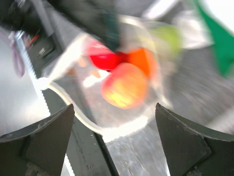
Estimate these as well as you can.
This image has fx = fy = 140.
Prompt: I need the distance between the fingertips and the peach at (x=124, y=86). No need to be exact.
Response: around 3 inches

